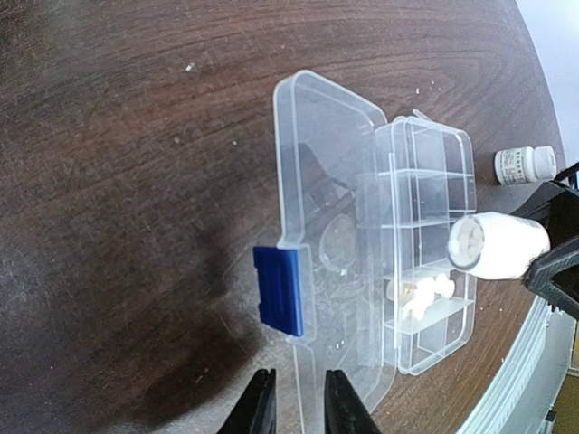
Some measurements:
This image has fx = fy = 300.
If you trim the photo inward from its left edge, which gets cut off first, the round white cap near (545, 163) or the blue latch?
The blue latch.

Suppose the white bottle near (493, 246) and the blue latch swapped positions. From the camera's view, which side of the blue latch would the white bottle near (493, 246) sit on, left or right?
Left.

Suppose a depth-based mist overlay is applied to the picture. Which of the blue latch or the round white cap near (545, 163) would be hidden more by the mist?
The round white cap.

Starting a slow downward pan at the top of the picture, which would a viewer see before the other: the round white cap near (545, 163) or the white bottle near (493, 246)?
The round white cap.

